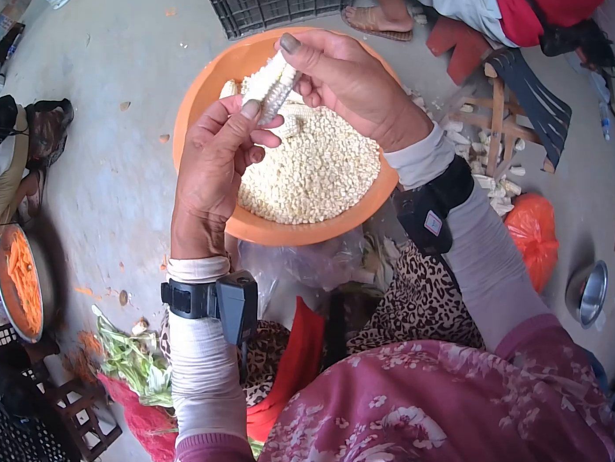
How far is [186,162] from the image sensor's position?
8.23 inches

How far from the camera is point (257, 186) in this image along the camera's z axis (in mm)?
604

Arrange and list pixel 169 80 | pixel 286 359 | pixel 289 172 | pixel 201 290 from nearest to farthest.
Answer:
pixel 201 290
pixel 286 359
pixel 289 172
pixel 169 80

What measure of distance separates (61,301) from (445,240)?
1.296 metres

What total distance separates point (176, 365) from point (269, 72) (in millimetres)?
299

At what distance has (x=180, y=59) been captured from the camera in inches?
27.63

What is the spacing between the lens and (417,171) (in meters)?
0.217

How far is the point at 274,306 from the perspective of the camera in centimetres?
73.1

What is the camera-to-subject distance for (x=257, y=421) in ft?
1.050

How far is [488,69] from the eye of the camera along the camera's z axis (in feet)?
1.218

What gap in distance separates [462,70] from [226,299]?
87.3 cm

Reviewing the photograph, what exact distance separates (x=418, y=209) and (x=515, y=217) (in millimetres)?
722

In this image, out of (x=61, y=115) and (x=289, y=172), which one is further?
(x=61, y=115)

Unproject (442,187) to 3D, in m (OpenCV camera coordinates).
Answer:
(0.120, -0.037, 0.216)

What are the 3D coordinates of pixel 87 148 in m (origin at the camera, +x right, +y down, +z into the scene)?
(-0.822, -0.304, 0.728)

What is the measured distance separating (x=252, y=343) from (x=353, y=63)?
373 mm

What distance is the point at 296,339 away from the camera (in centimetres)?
42.1

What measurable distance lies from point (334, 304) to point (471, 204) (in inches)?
19.24

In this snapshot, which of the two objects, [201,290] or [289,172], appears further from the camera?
[289,172]

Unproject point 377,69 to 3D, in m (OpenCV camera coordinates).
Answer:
(0.058, -0.125, 0.178)

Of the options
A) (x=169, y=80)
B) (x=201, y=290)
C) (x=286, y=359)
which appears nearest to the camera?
(x=201, y=290)

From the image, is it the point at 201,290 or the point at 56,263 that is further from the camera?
the point at 56,263

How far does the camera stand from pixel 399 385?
230 mm
